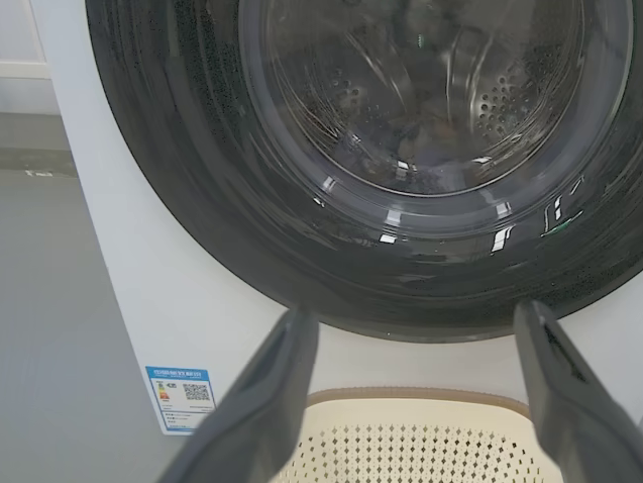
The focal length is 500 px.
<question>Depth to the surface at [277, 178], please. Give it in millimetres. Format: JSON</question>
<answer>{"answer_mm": 408}</answer>
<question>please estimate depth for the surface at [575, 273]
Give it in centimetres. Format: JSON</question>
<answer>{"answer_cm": 37.4}</answer>
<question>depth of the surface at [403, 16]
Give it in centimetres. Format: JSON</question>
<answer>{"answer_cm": 35.5}</answer>
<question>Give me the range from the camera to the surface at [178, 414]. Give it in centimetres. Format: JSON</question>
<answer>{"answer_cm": 57.5}</answer>
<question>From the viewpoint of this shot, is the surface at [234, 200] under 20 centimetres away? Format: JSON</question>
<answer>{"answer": false}</answer>
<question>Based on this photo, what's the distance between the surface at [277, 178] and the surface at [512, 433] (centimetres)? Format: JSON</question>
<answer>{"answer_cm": 33.5}</answer>
